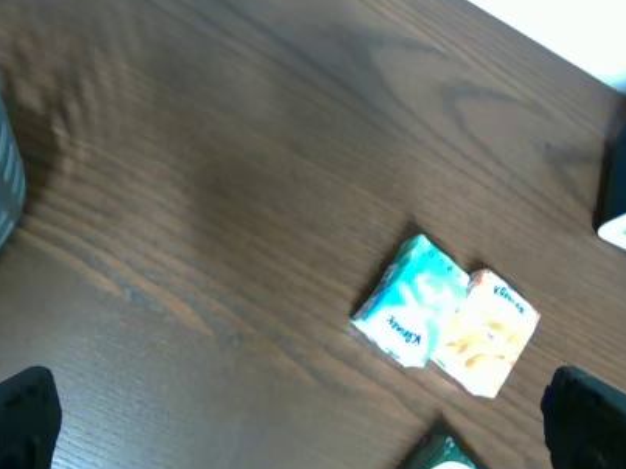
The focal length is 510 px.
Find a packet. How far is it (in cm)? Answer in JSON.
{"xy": [420, 294], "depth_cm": 33.3}
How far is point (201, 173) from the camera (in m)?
0.348
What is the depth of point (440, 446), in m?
0.331
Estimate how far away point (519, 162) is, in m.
0.421
